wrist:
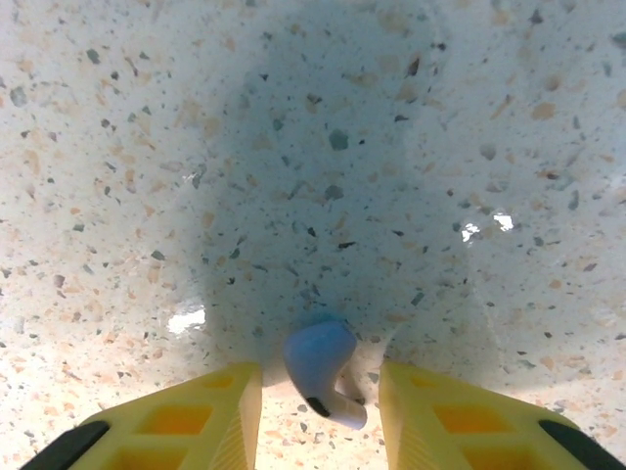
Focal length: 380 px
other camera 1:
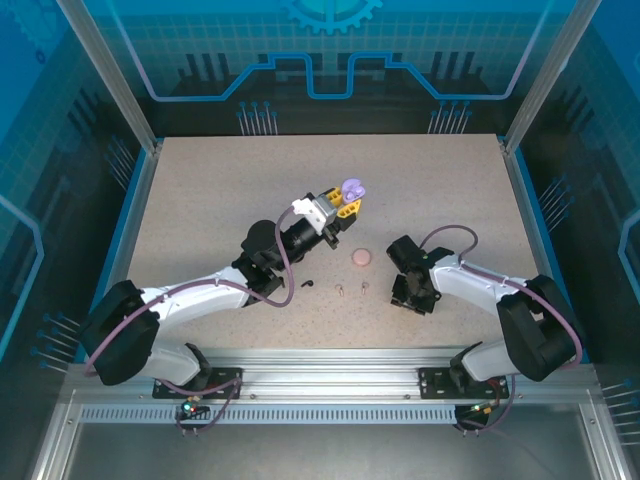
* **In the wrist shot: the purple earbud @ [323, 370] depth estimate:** 83 mm
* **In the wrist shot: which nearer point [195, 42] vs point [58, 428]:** point [195, 42]
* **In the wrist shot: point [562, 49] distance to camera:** 64 mm
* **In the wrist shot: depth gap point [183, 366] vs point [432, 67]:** 30 mm
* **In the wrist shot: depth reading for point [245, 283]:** 85 mm
